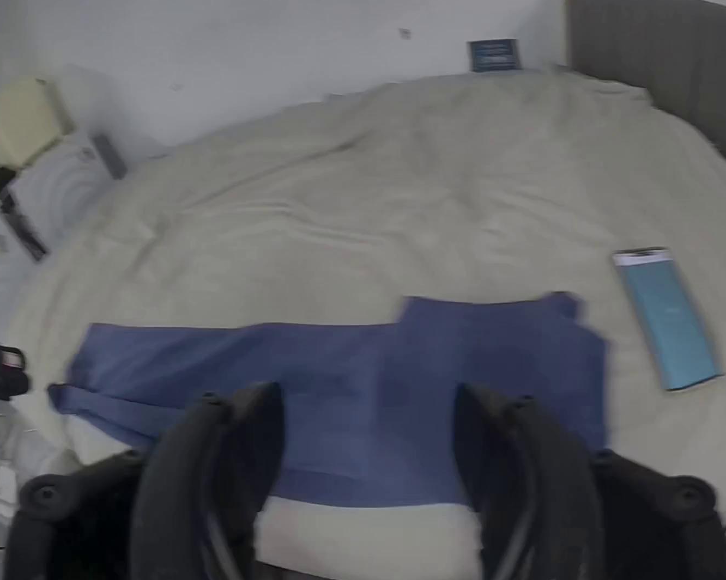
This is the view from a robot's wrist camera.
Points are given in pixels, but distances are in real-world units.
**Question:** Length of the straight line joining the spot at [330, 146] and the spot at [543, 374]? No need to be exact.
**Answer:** 585 millimetres.

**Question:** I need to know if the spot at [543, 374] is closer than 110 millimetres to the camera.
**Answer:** No.

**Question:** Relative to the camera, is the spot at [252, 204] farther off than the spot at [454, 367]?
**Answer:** Yes.

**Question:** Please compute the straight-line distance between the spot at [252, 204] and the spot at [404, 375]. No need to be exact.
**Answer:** 435 millimetres.

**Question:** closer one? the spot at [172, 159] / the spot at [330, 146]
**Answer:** The spot at [330, 146].

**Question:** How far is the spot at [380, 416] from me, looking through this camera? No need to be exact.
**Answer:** 228 millimetres.

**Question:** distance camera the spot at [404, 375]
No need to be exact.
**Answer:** 246 millimetres.

